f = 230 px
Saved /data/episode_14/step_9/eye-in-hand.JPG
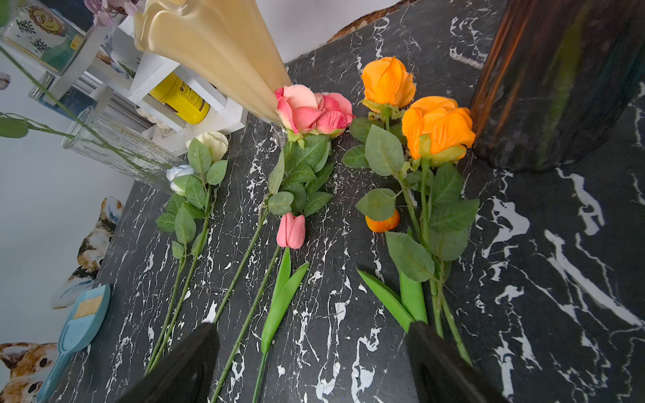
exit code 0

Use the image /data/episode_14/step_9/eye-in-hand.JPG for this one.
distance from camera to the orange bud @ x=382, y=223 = 25 centimeters
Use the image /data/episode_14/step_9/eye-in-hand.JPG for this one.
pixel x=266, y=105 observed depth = 32 centimeters
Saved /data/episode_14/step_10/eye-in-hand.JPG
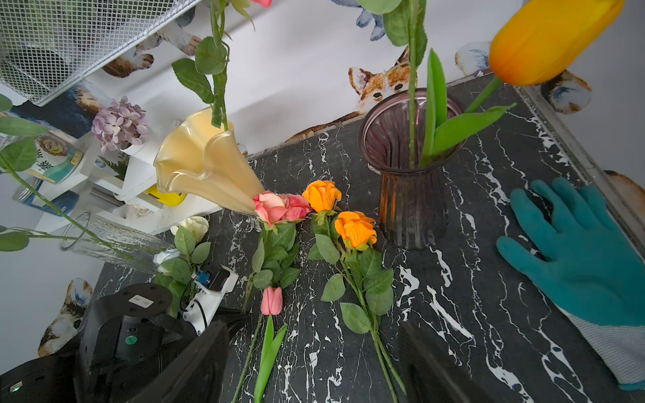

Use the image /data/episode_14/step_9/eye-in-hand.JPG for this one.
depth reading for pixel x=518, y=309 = 19 centimeters
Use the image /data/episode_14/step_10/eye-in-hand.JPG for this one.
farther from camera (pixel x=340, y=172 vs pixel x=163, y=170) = pixel x=340, y=172
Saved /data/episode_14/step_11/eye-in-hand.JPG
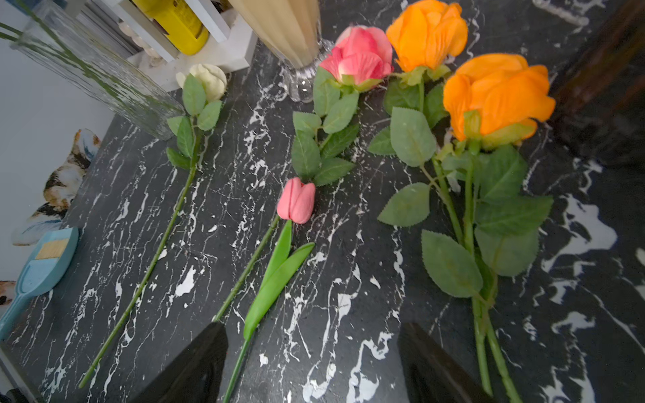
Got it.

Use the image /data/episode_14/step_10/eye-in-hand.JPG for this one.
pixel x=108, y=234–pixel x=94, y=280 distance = 41 centimeters
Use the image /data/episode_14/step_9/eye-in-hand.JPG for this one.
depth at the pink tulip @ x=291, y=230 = 29 centimeters
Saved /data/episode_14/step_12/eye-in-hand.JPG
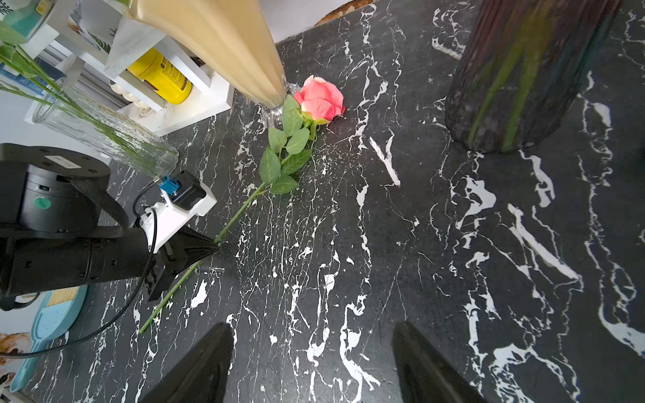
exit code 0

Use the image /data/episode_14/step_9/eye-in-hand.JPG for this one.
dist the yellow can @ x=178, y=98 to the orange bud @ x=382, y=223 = 52 centimeters
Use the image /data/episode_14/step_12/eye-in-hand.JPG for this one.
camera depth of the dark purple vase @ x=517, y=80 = 18 centimeters
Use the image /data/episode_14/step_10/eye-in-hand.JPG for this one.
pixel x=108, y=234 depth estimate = 46 centimeters
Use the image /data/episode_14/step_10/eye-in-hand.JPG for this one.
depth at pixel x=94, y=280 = 71 centimeters
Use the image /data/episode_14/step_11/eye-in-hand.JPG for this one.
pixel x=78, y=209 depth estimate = 50 centimeters
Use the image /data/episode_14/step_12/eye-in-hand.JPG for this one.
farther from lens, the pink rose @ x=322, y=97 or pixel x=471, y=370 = the pink rose @ x=322, y=97
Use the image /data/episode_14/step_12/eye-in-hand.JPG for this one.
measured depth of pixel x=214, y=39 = 25 centimeters
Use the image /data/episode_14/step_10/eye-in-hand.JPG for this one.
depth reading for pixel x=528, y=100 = 40 centimeters
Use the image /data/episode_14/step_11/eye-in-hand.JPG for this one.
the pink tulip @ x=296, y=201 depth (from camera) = 23 centimeters
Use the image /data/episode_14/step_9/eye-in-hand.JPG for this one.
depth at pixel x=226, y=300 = 34 centimeters
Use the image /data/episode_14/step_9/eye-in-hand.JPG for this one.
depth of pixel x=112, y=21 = 33 centimeters
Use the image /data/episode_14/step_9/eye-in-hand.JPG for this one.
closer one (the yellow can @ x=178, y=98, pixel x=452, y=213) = pixel x=452, y=213
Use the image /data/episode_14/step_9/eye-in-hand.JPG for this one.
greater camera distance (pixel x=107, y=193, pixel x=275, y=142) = pixel x=107, y=193
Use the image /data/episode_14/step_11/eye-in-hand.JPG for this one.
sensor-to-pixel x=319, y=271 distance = 23 centimeters
